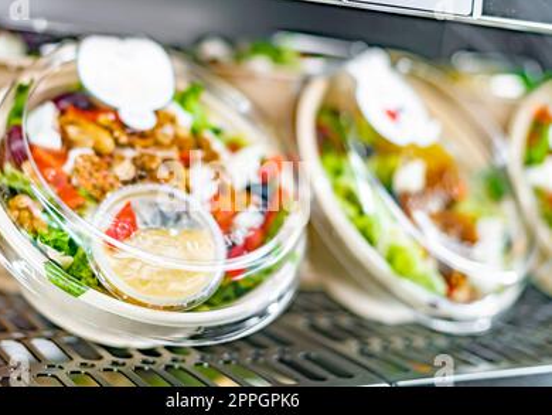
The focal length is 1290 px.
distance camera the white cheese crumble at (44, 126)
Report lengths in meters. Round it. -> Approximately 0.58 m
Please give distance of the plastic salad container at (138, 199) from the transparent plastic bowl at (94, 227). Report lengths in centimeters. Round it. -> Approximately 3 cm
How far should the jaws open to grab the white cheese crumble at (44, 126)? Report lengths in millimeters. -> Approximately 14 mm
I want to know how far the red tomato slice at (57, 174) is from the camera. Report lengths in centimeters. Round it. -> Approximately 57 cm
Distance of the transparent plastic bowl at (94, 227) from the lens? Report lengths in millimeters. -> Approximately 558 mm
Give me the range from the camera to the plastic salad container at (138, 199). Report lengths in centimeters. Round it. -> Approximately 58 cm
